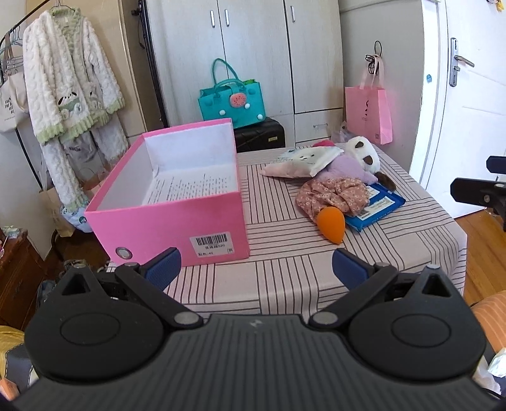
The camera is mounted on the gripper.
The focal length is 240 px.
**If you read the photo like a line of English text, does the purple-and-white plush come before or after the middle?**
after

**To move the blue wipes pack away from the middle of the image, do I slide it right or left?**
right

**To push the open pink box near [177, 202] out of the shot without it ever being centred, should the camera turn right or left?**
right

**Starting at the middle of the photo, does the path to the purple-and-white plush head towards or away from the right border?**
towards

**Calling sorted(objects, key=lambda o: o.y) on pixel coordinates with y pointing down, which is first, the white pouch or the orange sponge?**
the white pouch

